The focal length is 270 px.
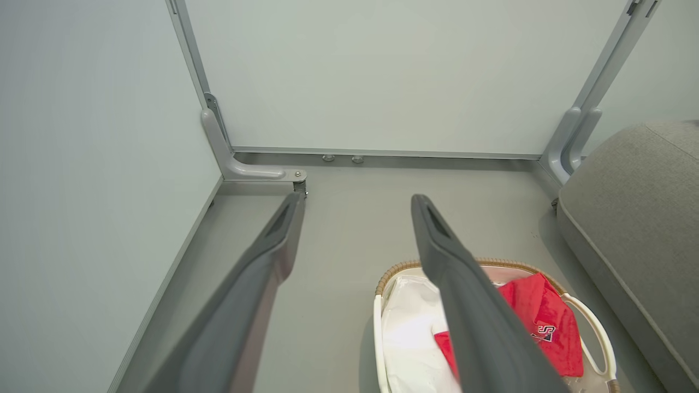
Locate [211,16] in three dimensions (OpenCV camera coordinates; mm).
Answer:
(-283, -352, 537)

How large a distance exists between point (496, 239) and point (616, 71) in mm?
514

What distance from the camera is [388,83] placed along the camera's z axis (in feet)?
2.09

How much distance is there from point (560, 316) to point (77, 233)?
0.62 metres

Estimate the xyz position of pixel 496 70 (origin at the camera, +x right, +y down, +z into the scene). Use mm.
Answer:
(349, -275, 622)

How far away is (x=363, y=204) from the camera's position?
2.336 feet

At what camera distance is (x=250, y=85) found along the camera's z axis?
2.081 feet

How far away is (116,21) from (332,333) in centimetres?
56.7

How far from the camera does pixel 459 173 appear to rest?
819 mm

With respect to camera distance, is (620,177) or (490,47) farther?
(490,47)

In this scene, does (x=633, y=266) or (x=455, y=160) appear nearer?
(x=633, y=266)

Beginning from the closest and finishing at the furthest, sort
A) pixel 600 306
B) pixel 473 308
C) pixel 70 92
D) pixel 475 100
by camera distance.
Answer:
1. pixel 473 308
2. pixel 70 92
3. pixel 600 306
4. pixel 475 100

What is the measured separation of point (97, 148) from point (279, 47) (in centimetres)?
40.4

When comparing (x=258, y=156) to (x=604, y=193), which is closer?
(x=604, y=193)

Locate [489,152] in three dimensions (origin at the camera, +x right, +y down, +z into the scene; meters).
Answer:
(0.410, -0.102, 0.774)

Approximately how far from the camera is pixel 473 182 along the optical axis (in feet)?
2.59

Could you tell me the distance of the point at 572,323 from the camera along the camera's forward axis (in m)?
0.35

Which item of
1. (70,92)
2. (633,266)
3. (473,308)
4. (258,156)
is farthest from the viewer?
(258,156)

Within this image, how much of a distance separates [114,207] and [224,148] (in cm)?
29.8

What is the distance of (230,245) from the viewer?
0.60 meters

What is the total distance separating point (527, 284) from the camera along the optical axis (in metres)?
0.40

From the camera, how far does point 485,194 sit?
2.474 feet

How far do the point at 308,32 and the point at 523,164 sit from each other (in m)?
0.77
